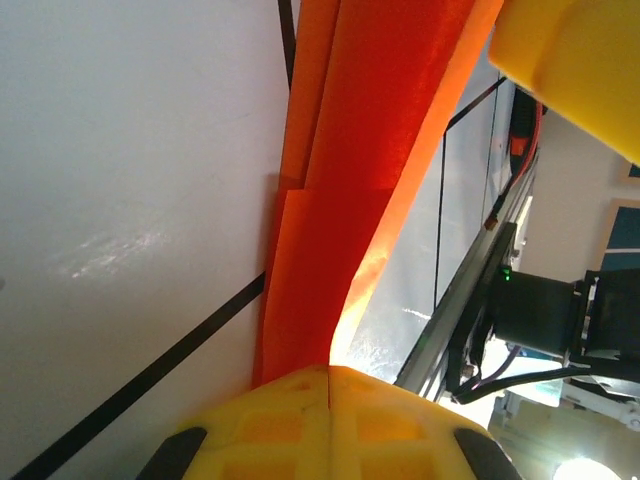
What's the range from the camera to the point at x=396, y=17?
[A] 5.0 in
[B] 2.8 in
B
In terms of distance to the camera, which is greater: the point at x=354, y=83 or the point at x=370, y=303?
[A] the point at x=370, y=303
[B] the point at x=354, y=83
A
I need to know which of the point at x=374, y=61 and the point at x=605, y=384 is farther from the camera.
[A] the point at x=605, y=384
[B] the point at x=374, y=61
A
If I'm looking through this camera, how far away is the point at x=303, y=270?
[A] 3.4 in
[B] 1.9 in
A
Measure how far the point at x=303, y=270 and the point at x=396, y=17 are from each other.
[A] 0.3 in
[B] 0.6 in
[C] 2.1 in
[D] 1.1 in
C
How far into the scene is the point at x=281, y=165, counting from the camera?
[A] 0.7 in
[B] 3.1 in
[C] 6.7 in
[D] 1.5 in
B
